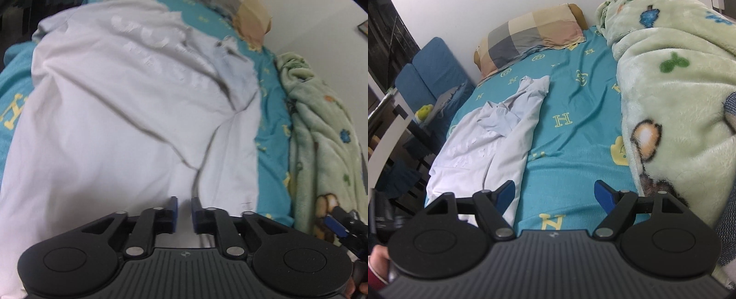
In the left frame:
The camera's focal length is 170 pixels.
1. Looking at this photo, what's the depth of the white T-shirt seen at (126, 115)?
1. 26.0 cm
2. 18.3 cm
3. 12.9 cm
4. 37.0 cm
2
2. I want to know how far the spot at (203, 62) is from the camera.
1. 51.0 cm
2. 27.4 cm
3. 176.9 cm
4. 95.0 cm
2
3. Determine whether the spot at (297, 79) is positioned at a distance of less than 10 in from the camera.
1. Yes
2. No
2
